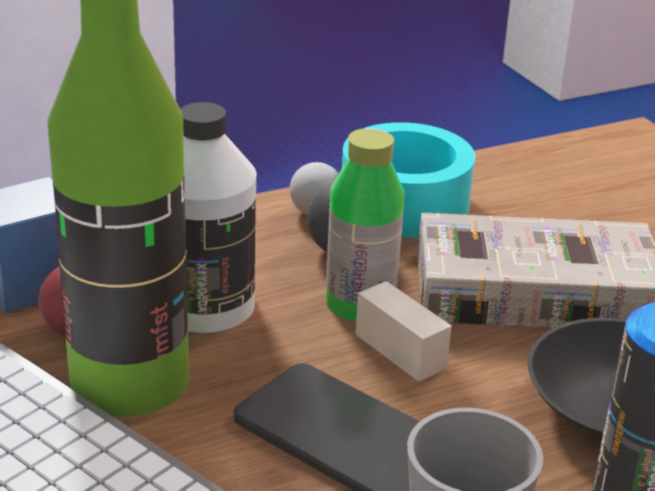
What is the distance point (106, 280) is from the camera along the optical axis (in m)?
0.715

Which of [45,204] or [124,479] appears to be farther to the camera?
[45,204]

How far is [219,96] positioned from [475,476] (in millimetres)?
2017

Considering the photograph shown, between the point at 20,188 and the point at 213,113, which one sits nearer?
the point at 213,113

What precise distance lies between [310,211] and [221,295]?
11.8 centimetres

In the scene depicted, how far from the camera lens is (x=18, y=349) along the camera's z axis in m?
0.822

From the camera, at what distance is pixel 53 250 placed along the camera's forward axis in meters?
0.852

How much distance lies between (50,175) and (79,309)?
52.67 inches

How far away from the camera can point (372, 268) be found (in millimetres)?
843

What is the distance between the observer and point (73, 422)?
28.92 inches

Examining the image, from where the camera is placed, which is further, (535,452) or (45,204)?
(45,204)

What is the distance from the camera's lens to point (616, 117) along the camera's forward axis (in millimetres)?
2595

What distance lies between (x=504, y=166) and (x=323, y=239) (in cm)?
23.5

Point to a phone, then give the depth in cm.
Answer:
(332, 428), 75.3 cm

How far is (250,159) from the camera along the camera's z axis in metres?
2.366

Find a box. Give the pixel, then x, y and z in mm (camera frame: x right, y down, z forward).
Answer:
(533, 269), at (143, 17, 862)

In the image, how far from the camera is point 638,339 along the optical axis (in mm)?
632

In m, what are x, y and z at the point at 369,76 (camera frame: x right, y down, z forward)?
(0.093, -0.372, 2.725)

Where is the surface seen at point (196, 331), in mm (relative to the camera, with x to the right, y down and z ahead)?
(-90, 59, 847)
